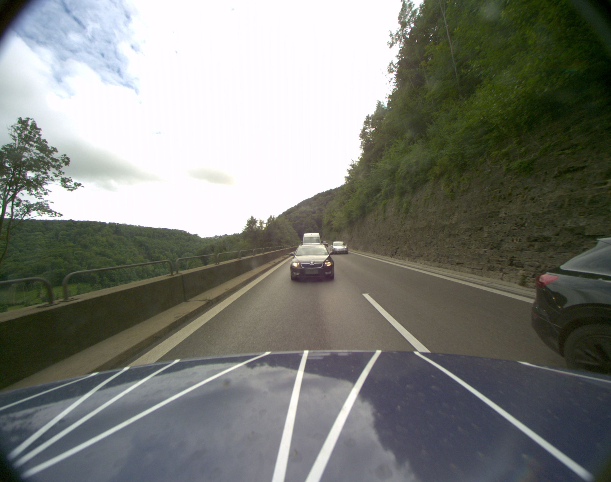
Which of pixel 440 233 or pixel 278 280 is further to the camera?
pixel 440 233

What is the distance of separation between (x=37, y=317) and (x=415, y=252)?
1408 centimetres

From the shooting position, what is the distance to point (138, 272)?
4.39 m

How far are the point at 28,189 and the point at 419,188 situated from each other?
105 feet

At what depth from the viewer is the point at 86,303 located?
3554mm

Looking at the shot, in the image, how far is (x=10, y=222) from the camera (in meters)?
16.5

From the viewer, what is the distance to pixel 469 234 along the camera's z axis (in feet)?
28.3

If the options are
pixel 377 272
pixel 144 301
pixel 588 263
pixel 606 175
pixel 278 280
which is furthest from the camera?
pixel 377 272

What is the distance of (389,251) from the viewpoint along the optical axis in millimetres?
17082

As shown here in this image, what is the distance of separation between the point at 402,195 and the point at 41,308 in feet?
59.1

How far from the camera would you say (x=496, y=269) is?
9.83 ft

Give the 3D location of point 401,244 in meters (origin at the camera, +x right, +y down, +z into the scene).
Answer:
(6.63, 0.09, 15.04)

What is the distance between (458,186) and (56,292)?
13.0 metres

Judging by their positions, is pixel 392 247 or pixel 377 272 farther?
pixel 392 247

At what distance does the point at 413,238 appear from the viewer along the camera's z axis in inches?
526

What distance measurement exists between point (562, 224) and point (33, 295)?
1039 cm

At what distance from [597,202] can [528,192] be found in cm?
179

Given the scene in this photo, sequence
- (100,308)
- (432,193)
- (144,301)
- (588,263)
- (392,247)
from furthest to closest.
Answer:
(392,247)
(432,193)
(144,301)
(100,308)
(588,263)

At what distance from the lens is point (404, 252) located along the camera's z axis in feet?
46.7

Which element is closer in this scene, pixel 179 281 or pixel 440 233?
pixel 179 281

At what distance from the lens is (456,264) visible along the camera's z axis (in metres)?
9.06

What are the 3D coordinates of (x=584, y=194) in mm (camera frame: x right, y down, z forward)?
(6647, -1156, 5125)

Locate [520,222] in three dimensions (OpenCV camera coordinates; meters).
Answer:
(6.55, -0.64, 6.56)
